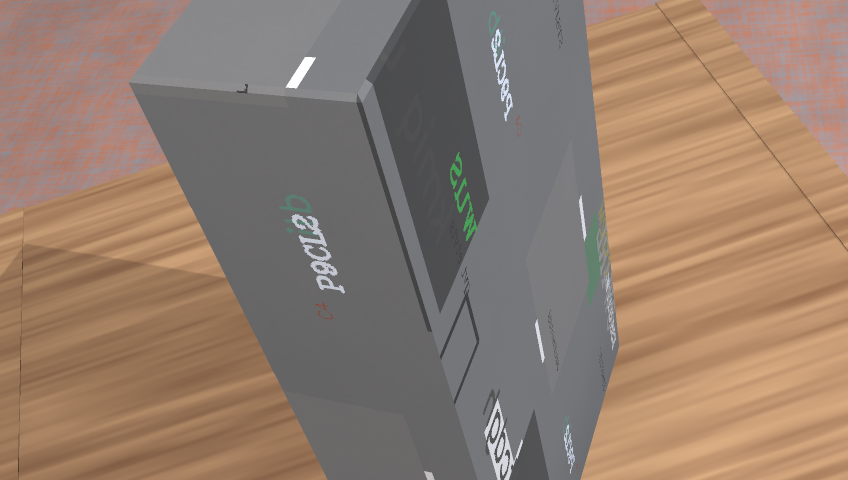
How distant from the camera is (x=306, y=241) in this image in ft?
0.53

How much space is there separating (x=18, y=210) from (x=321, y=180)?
30.1 centimetres

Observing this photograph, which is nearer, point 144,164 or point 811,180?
point 811,180

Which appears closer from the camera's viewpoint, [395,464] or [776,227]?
[395,464]

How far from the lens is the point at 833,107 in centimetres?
82.3

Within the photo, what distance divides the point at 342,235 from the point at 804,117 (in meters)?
0.74

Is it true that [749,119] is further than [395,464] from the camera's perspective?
Yes

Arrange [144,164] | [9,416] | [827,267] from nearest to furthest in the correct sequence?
1. [827,267]
2. [9,416]
3. [144,164]

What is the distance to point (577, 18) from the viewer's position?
8.89 inches

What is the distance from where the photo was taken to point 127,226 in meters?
0.40

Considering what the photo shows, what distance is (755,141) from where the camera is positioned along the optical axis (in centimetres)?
36.3

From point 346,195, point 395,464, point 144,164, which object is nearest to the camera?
point 346,195

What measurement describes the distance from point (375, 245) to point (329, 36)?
31mm

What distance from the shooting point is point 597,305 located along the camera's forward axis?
0.28 m

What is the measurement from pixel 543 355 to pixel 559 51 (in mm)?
66

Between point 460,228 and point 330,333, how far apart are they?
2.8 cm

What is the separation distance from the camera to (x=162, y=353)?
0.35 m

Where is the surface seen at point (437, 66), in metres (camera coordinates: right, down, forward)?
(0.002, -0.025, 0.157)

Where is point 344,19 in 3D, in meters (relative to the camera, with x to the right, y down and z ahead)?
(-0.011, -0.030, 0.147)

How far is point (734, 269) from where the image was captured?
12.91 inches

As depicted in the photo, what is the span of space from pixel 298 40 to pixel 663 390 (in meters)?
0.19

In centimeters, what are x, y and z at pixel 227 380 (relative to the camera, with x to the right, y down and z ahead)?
(-6.2, 4.4, 33.7)

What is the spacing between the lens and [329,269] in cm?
16.6
